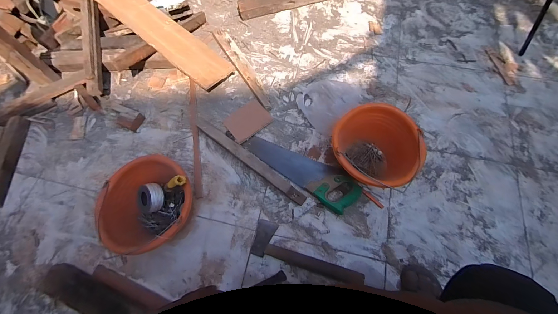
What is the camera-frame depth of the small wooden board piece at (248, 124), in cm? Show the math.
Edges: (230, 133), (265, 108)
Physical span across the view: about 16.3 cm
Span in the image = sqrt((265 - 230)^2 + (133 - 108)^2) = 43 px
Focal length: about 240 px
Depth = focal length * physical span / span in the image = 240 * 16.3 / 43 = 91.0 cm
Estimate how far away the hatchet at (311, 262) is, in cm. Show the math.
Edges: (253, 241), (364, 275)
Physical span across the view: about 34.8 cm
Span in the image = sqrt((364 - 253)^2 + (275 - 241)^2) = 116 px
Depth = focal length * physical span / span in the image = 240 * 34.8 / 116 = 72.0 cm
